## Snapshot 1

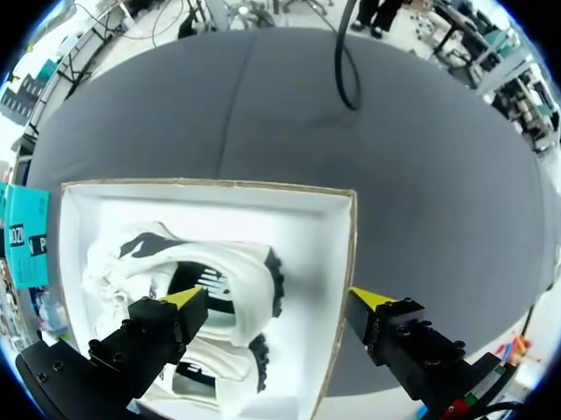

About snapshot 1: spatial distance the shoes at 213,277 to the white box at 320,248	4.8 inches
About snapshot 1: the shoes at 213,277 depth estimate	7.2 inches
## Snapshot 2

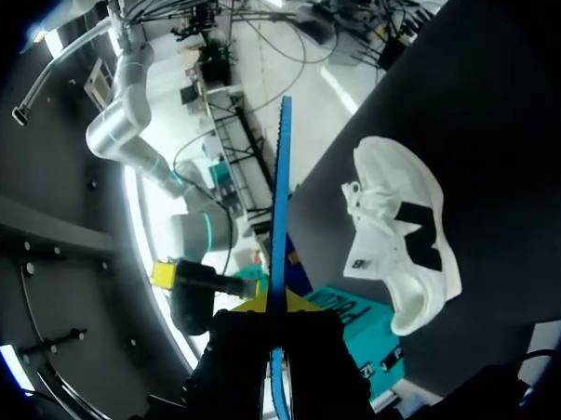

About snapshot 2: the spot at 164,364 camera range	78.1 inches
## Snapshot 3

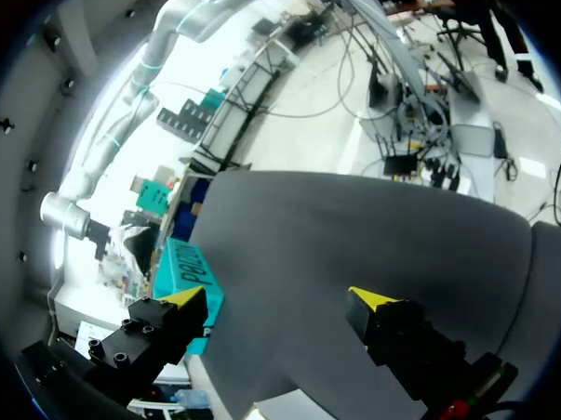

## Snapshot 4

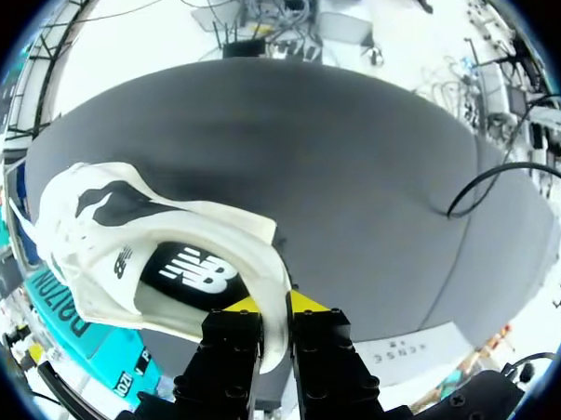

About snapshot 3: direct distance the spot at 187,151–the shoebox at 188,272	112.3 inches
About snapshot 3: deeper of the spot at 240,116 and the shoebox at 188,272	the spot at 240,116
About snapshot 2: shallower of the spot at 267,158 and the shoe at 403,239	the shoe at 403,239
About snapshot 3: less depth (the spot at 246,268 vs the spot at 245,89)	the spot at 246,268
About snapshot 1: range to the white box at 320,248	8.7 inches
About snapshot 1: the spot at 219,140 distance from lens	9.8 inches
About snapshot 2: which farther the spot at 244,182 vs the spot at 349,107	the spot at 244,182
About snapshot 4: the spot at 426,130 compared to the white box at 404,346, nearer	the spot at 426,130
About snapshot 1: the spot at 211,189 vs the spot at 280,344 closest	the spot at 211,189
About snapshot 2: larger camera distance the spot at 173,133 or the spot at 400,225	the spot at 173,133
